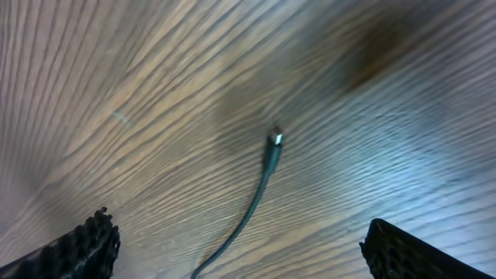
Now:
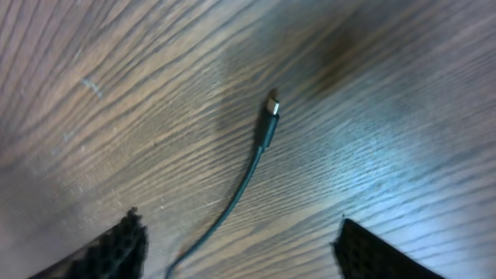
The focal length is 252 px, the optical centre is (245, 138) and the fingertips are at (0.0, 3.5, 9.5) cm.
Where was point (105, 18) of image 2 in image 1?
[130, 63]
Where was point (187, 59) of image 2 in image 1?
[199, 96]
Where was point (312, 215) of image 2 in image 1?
[323, 229]
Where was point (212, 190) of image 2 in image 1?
[228, 206]
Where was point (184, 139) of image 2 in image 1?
[201, 162]
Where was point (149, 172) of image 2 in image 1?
[172, 189]
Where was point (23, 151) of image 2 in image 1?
[68, 170]
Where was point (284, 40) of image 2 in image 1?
[283, 79]
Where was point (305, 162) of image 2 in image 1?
[312, 182]
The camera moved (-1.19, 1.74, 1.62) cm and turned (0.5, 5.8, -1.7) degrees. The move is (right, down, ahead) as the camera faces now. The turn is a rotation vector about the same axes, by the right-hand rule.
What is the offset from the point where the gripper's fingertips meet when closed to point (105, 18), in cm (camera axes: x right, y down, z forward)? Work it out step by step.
Match in image 1: (130, 63)
Lens distortion: small
Without the rotation = (130, 63) rotated by (-0.5, -5.8, 1.7) degrees = (100, 58)
Disparity in y = 58 - 18 = 40 px
Pixels from centre = 58 - 138 = -80 px
Depth = (focal length × move down - pixels from centre × move ahead) / disparity = (252 × 1.74 - (-80) × 1.62) / 40 = (438.48 - (-129.6)) / 40 = 568.08 / 40 = 14.2 cm
Right of the camera ≈ -8.0 cm
Down from the camera ≈ -6.9 cm
From the fingertips = (right, down, depth) - fingertips = (-8.0, -6.9, 14.2) - (0.0, 3.5, 9.5) = (-8.0, -10.4, 4.7) cm
Between the fingers? no
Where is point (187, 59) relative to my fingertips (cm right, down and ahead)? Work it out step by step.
Match in image 1: (199, 96)
Lens distortion: small
Without the rotation = (199, 96) rotated by (-0.5, -5.8, 1.7) degrees = (173, 96)
Disparity in y = 96 - 59 = 37 px
Pixels from centre = 96 - 138 = -42 px
Depth = (focal length × move down - pixels from centre × move ahead) / disparity = (252 × 1.74 - (-42) × 1.62) / 37 = (438.48 - (-68.04)) / 37 = 506.52 / 37 = 13.7 cm
Right of the camera = (x - centre x) × depth / focal length = (187 - 245) × 13.7 / 252 = -3.2 cm
Down from the camera = (y - centre y) × depth / focal length = (59 - 138) × 13.7 / 252 = -4.3 cm
From the fingertips = (right, down, depth) - fingertips = (-3.2, -4.3, 13.7) - (0.0, 3.5, 9.5) = (-3.2, -7.8, 4.2) cm
Between the fingers? no
